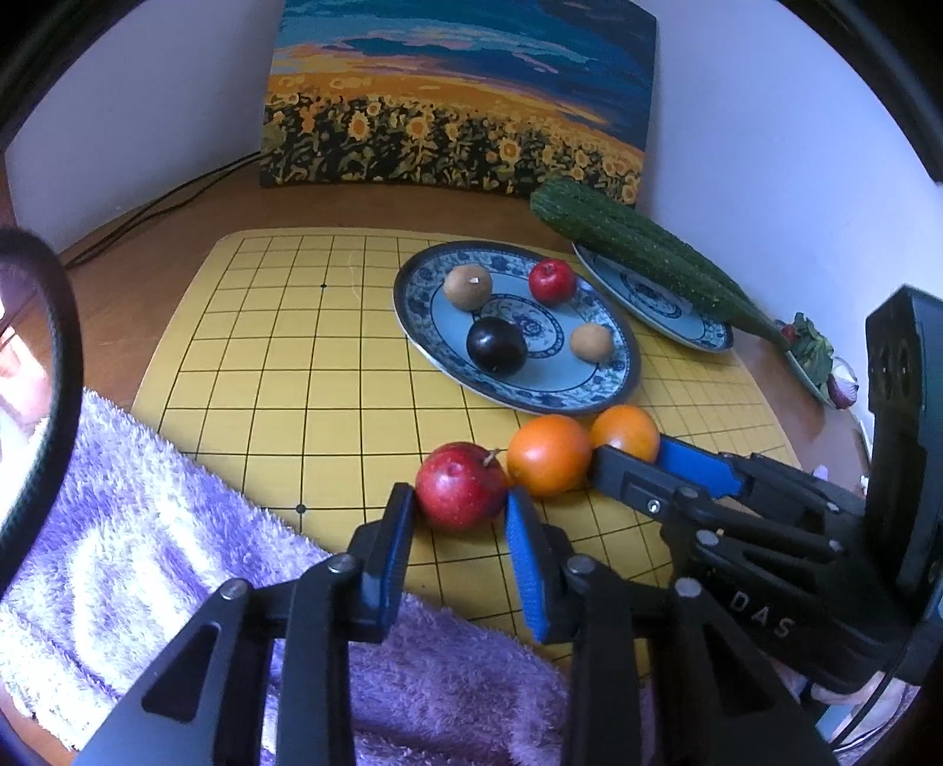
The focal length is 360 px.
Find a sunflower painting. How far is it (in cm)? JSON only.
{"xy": [460, 101], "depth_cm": 29.2}
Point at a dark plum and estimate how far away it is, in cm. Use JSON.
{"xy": [497, 346], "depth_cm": 15.7}
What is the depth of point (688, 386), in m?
0.219
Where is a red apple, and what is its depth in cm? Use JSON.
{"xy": [461, 486], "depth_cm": 10.7}
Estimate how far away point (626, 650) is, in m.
0.049
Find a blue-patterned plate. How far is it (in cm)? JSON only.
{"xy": [613, 383], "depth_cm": 18.3}
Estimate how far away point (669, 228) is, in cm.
47.3
